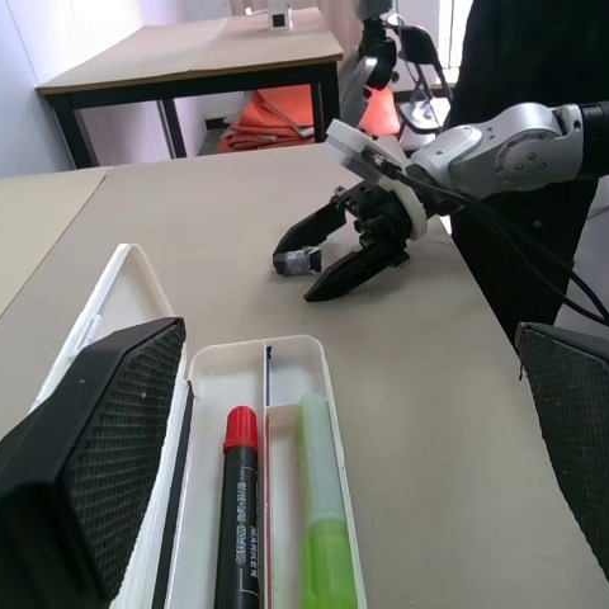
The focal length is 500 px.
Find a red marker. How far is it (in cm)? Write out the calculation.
Pixel: (237, 555)
Edges: (221, 507), (256, 508)
Size in the image = sqrt((256 - 221)**2 + (508 - 507)**2) = 35 px
Physical size ~ 1.7 cm
Depth = focal length * physical size / size in the image = 500 * 1.7 / 35 = 24.3 cm
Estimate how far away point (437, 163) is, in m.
0.386
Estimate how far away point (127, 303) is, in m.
0.258
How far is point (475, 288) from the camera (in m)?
0.405
